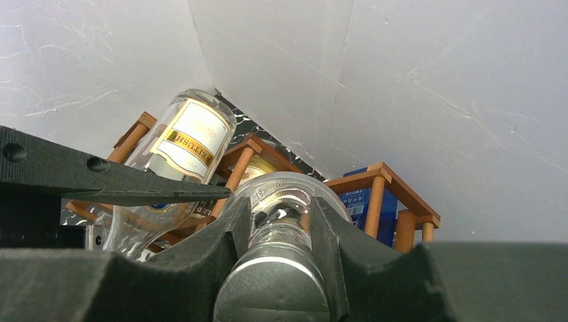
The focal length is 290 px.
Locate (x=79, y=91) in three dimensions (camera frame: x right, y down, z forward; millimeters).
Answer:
(-409, -144, 573)

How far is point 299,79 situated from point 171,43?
345 millimetres

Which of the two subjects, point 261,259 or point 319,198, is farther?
point 319,198

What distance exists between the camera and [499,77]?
0.849ft

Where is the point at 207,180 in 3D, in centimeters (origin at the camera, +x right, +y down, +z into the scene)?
(-8.9, 1.9, 33.6)

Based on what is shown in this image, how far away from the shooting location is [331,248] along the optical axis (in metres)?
0.084

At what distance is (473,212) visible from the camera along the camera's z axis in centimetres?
36.6

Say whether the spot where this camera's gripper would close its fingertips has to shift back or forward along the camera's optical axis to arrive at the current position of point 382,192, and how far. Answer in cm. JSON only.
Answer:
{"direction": "forward", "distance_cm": 15.4}

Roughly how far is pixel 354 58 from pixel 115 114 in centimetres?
55.2

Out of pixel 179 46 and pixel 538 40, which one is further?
pixel 179 46

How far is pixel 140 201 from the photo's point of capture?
0.166 m

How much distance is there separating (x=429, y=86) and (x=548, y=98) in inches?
3.98

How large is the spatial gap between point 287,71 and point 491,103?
0.308 meters

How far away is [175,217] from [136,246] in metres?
0.046

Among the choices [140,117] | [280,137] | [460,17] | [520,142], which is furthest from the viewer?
[280,137]

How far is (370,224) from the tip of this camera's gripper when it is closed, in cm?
16.4

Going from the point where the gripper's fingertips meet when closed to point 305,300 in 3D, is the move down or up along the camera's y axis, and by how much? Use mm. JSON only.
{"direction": "down", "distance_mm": 19}

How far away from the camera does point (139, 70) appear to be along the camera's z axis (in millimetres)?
630

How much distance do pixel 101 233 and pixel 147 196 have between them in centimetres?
6.1

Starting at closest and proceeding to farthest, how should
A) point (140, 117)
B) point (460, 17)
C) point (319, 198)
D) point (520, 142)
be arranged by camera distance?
point (319, 198)
point (460, 17)
point (520, 142)
point (140, 117)

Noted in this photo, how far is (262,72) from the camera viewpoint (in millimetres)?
554

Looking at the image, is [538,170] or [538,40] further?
[538,170]

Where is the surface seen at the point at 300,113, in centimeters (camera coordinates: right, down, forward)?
(2.9, -9.3, 53.2)

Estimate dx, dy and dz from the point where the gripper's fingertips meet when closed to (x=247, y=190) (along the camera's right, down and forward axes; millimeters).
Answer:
(-20, -4, 19)

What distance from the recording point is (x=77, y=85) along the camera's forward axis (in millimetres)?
564

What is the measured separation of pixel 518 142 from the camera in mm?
277

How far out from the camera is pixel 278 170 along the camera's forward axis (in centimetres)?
37.9
